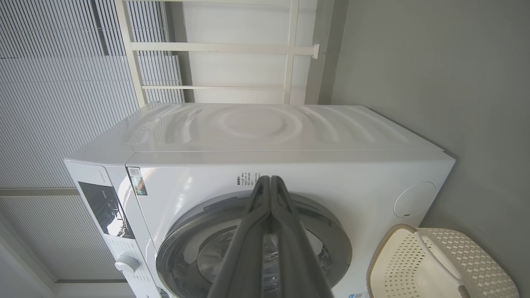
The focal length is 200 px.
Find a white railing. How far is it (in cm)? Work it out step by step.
Location: (290, 50)
Edge pixels: (126, 53), (318, 48)
Size in the image = √((318 - 126)² + (53 - 48)²) = 192 px
Real size ≈ 91.5 cm
Depth = focal length × real size / size in the image = 200 × 91.5 / 192 = 95.3 cm
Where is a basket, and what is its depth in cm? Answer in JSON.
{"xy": [424, 263], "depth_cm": 48.4}
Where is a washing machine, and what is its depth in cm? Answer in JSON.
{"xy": [166, 173], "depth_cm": 37.2}
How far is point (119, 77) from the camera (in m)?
1.104
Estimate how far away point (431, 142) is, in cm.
47.6
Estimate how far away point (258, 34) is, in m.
1.044
